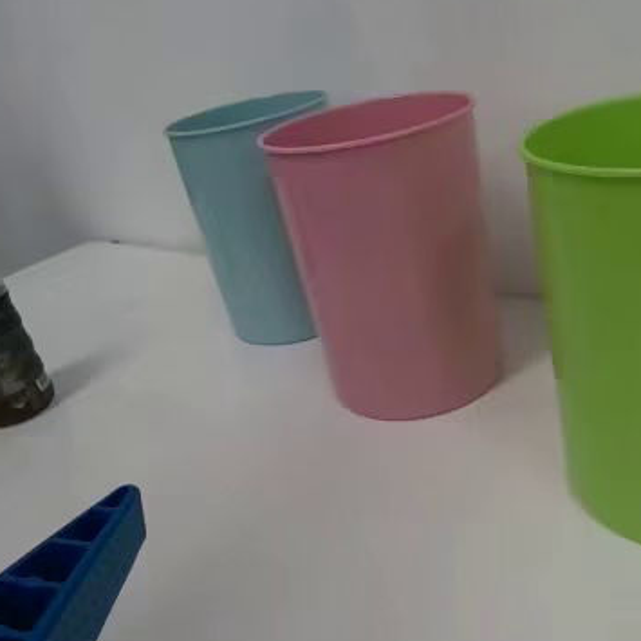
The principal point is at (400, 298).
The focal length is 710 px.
Operator: Output the position of the bottle relative to the camera: x, y, z in centimeters, axes x right, y down, z forward.
Robot: (-35.0, 7.2, 63.2)
